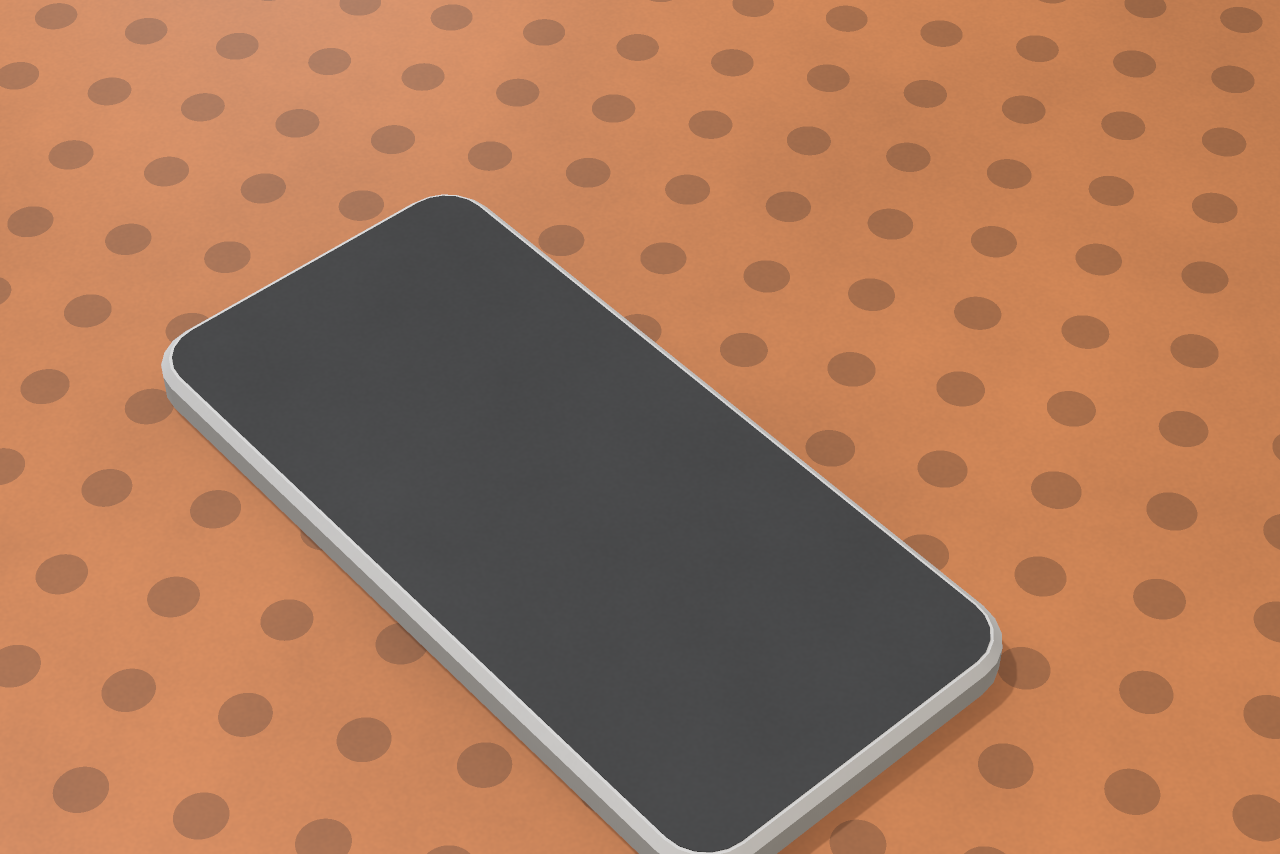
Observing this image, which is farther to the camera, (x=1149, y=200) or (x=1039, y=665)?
(x=1149, y=200)

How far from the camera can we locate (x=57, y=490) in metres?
0.428

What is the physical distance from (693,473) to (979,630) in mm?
55

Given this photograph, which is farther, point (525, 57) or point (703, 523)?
point (525, 57)

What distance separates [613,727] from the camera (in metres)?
0.385

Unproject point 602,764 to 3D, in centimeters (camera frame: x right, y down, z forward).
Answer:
(-0.6, 5.0, 38.0)

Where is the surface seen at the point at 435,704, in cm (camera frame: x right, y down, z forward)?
(-3.2, 4.3, 39.8)

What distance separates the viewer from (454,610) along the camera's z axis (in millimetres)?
400

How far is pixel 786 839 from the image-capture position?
377mm

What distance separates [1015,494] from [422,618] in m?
0.103

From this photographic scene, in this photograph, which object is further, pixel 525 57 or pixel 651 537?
pixel 525 57

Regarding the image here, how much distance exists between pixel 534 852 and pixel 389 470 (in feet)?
0.243

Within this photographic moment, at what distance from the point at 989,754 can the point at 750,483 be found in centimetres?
6.1

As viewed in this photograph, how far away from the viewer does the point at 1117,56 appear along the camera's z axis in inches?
19.96

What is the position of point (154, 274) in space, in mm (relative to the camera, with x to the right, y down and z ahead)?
(-88, -28, 463)

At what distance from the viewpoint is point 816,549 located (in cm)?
40.9

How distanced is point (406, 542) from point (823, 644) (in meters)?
0.069

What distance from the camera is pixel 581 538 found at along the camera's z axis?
1.346ft

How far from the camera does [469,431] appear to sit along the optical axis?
426 mm

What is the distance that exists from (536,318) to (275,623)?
0.074 metres

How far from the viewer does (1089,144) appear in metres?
0.489
